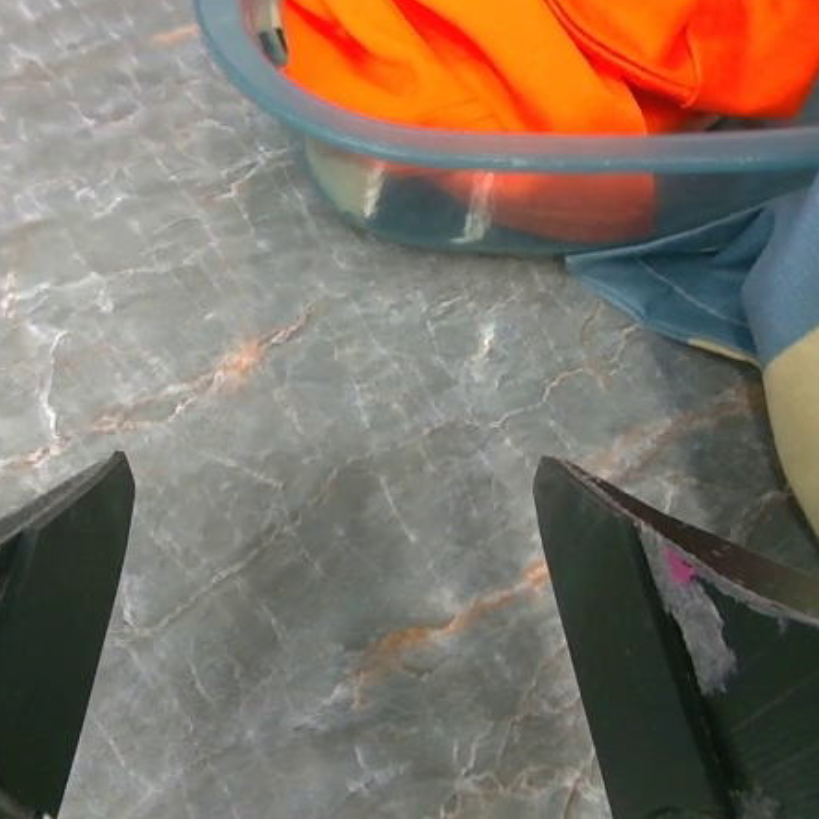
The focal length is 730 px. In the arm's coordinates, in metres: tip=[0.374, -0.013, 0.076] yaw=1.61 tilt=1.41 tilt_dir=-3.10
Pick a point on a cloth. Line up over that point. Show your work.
Cloth: pixel (812, 283)
Where the gripper would land: (336, 566)
Gap right in the image: about 0.114 m
Gap up in the image: about 0.047 m
Image right, in the arm's axes = (cos(yaw), sin(yaw)) = (cos(1.61), sin(1.61)) = (-0.039, 0.999)
Image up, in the arm's axes = (-sin(yaw), cos(yaw)) = (-0.999, -0.039)
Move = gap right * image right + gap up * image up = 0.114 * (-0.039, 0.999) + 0.047 * (-0.999, -0.039) = (-0.051, 0.112) m
New position = tip + move = (0.374, -0.013) + (-0.051, 0.112) = (0.323, 0.099) m
Length of the move = sqrt((-0.051)^2 + 0.112^2) = 0.123 m
Lined up already (within 0.02 m)? 0.123 >= 0.02, so no
